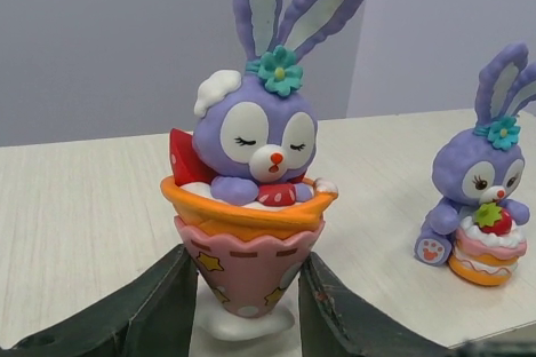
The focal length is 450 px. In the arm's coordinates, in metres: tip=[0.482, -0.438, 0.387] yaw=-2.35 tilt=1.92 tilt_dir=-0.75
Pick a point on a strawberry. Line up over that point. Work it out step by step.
Strawberry: pixel (494, 219)
Going straight down, the gripper lands at: (246, 259)
Error right in the image ≈ 0.092 m
Error up in the image ≈ 0.025 m
Image right, in the arm's axes = (cos(yaw), sin(yaw)) = (cos(-2.35), sin(-2.35)) = (-0.703, -0.711)
Image up, in the arm's axes = (-sin(yaw), cos(yaw)) = (0.711, -0.703)
Move = error right × image right + error up × image up = 0.092 × (-0.703, -0.711) + 0.025 × (0.711, -0.703) = (-0.047, -0.083) m
Goal = tip + move = (0.482, -0.438) + (-0.047, -0.083) = (0.435, -0.521) m
Length of the move = √((-0.047)² + (-0.083)²) = 0.095 m
Already lined up (within 0.02 m)? 0.095 ≥ 0.02, so no
